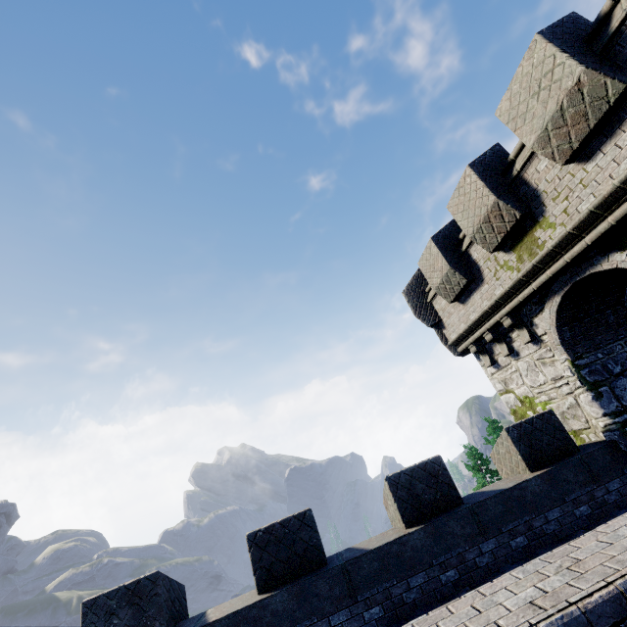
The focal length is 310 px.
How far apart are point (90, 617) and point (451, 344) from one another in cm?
1133

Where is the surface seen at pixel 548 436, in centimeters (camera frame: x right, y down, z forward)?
(528, 277, 706)

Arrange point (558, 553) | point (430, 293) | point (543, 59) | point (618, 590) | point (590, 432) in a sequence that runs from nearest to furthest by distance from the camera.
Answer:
point (618, 590)
point (558, 553)
point (543, 59)
point (590, 432)
point (430, 293)

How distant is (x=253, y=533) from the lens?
6117 mm

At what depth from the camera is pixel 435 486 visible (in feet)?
21.5

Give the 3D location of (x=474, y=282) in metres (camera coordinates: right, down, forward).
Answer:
(4.71, -0.90, 9.17)

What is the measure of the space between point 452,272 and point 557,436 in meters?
4.78

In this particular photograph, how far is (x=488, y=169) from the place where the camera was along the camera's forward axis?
7387mm

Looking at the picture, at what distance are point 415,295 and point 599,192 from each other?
6.86 metres

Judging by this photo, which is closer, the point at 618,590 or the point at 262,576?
the point at 618,590

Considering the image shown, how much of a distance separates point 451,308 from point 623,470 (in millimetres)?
5658

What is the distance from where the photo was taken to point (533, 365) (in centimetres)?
859

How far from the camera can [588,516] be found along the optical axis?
241 inches

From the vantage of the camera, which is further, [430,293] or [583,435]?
[430,293]

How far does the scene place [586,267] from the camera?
6461 millimetres

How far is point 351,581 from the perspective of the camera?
559 cm

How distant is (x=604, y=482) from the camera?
641 cm

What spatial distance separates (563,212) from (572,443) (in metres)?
5.04

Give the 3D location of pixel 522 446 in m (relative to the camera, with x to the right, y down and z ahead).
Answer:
(4.64, 2.94, 6.95)

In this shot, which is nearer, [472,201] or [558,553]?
[558,553]

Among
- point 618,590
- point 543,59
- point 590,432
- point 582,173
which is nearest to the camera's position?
point 618,590

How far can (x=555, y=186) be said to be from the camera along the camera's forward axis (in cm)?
618

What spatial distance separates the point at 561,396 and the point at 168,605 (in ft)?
32.3
